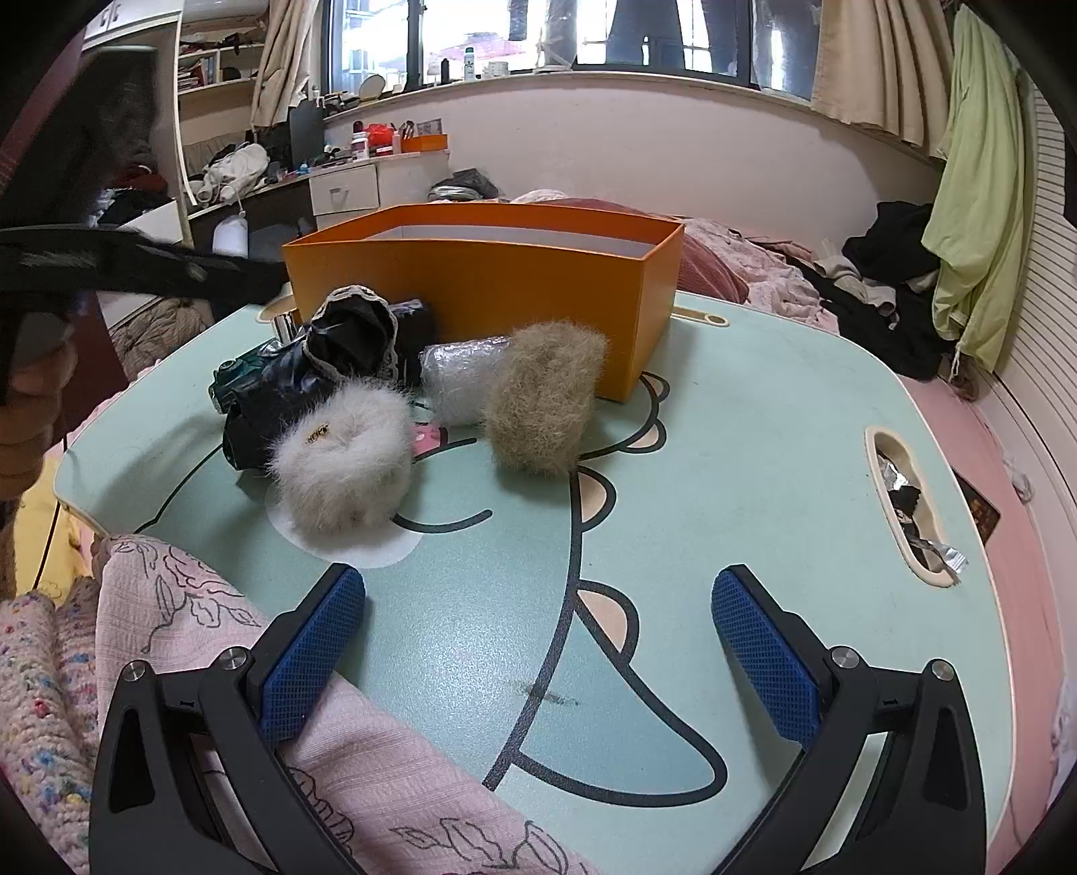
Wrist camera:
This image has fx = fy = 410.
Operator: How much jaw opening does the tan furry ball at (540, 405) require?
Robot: about 3.4cm
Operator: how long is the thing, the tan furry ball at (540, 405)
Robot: about 5.5cm
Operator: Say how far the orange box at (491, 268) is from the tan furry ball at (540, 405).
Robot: about 7.8cm
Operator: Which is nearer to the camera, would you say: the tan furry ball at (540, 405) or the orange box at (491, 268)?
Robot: the tan furry ball
